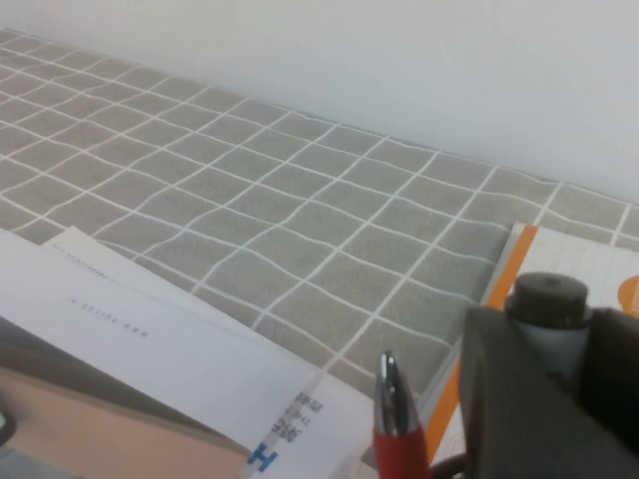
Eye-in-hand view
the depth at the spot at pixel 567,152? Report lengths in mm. 446
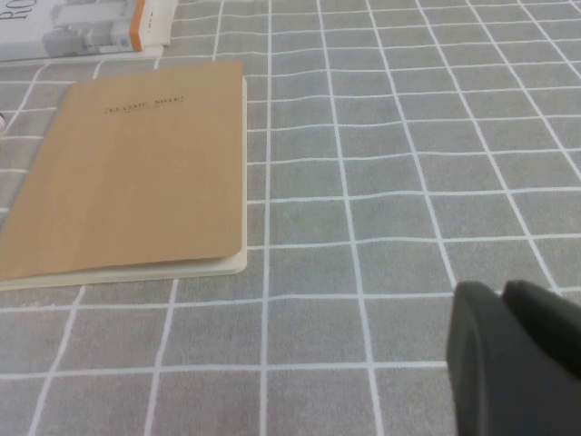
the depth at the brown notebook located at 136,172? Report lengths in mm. 346
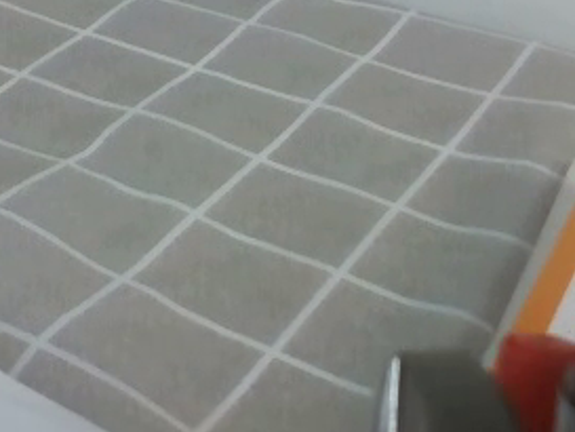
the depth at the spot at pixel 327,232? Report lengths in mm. 375
